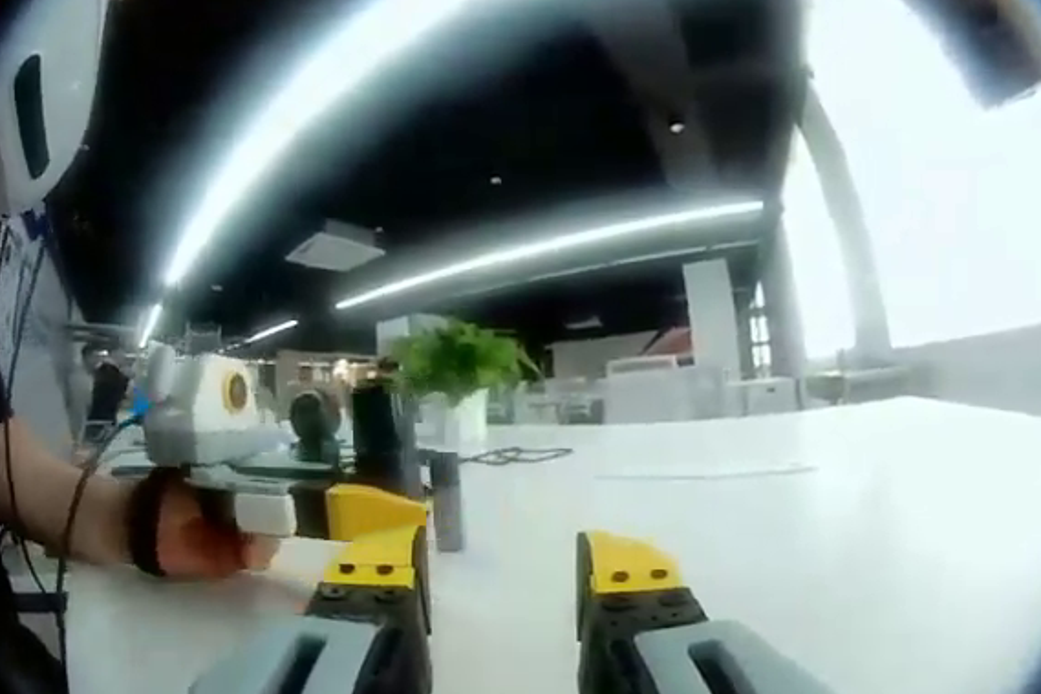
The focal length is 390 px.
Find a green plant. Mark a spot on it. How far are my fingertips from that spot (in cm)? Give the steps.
Where the fingertips would meet: pixel (549, 506), depth ≈ 12.8 cm
Green plant: pixel (452, 361), depth ≈ 91.9 cm
Forward = object depth − fingertip depth = 91.9 − 12.8 = 79.1 cm
Right of the fingertips ≈ -16.6 cm
Down from the fingertips ≈ -2.2 cm
Total distance = √(forward² + right² + down²) = √(79.1² + (-16.6)² + (-2.2)²) = 80.9 cm
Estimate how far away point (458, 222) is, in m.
3.69
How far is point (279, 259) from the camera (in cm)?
378.2
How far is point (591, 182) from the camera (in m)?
3.16
